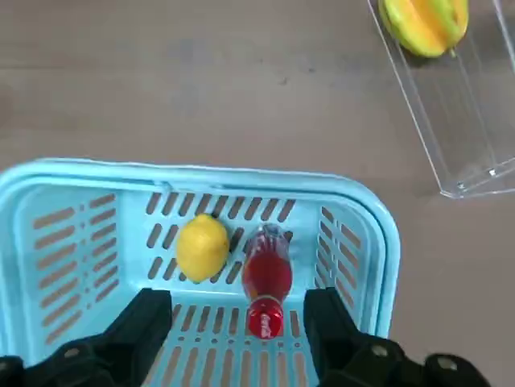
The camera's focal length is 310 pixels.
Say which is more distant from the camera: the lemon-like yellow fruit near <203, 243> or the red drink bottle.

The lemon-like yellow fruit is further away.

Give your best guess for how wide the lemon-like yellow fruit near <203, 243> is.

That'd be about 6.9 cm.

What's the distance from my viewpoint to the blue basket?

34.4 cm.

